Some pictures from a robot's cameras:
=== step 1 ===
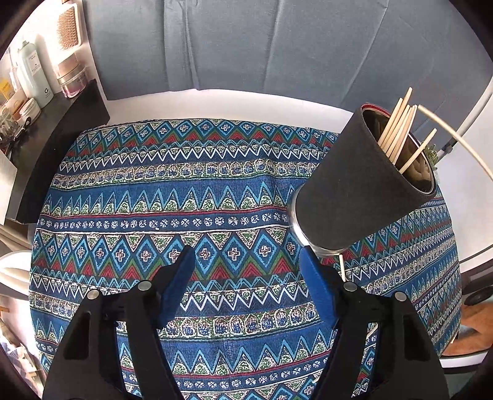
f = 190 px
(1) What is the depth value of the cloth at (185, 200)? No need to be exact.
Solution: 10 inches
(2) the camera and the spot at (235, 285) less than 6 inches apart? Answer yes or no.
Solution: no
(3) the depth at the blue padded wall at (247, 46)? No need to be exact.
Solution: 11 inches
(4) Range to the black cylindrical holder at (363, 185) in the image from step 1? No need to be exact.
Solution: 5 inches
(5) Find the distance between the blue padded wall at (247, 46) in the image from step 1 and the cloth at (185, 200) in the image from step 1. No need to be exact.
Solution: 12 inches
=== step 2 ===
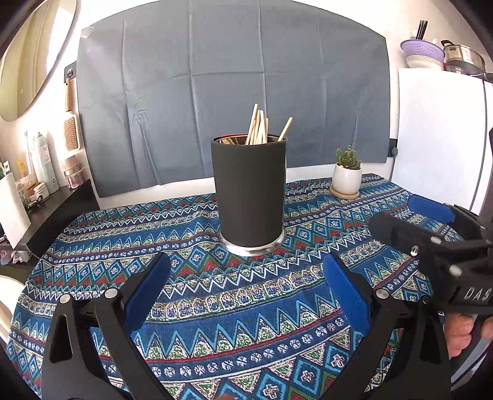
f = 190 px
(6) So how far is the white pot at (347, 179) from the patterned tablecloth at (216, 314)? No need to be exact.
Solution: 16 inches
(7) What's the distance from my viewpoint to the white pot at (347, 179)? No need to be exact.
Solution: 16 inches
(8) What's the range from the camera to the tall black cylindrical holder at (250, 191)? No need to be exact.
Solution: 10 inches
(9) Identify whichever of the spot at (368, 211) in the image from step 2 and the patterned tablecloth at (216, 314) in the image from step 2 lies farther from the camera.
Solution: the spot at (368, 211) in the image from step 2
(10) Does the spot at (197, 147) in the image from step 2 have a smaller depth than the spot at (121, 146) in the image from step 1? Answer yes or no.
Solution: no
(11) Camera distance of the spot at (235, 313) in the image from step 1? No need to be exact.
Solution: 8 inches
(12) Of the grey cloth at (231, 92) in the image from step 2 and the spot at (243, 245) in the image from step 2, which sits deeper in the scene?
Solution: the grey cloth at (231, 92) in the image from step 2
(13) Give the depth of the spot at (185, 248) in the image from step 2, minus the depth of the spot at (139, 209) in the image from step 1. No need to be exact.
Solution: 3 inches
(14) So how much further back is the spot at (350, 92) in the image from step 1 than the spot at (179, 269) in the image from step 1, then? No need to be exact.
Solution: 10 inches
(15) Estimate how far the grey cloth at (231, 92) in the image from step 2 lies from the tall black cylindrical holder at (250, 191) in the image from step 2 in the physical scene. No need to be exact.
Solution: 14 inches
